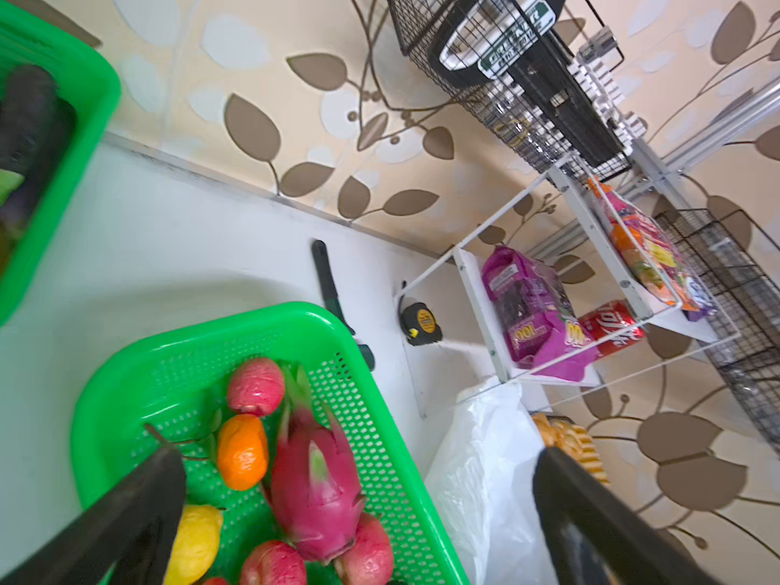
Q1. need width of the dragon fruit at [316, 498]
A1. 8.0 cm

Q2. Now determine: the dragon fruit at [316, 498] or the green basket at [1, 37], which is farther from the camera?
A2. the green basket

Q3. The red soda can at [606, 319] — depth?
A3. 53.8 cm

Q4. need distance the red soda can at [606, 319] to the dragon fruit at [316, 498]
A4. 47.8 cm

